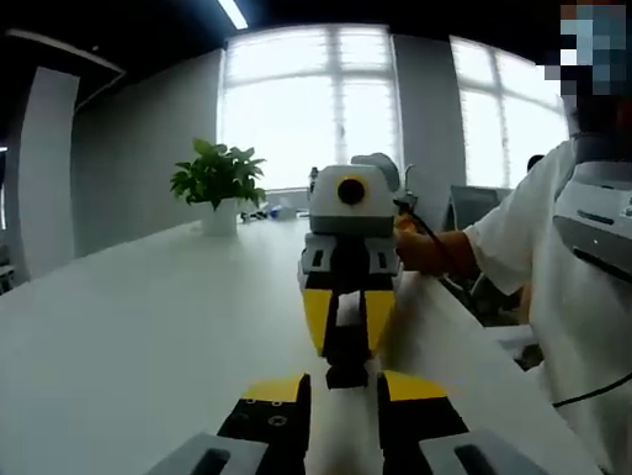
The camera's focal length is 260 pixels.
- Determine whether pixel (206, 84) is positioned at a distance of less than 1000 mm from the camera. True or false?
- false
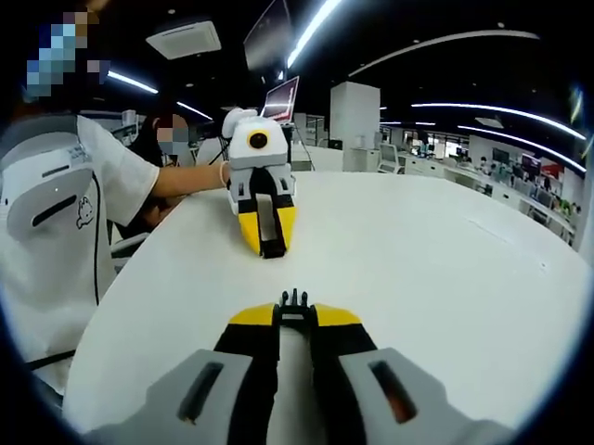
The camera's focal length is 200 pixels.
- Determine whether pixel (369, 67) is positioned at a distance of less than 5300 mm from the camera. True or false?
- true
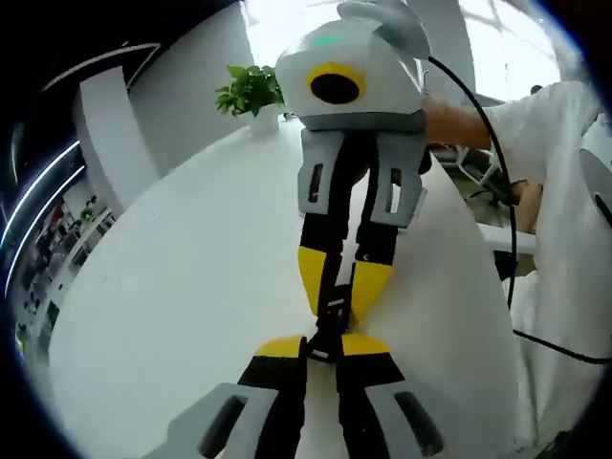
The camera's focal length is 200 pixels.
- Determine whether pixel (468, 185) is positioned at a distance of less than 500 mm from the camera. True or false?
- false
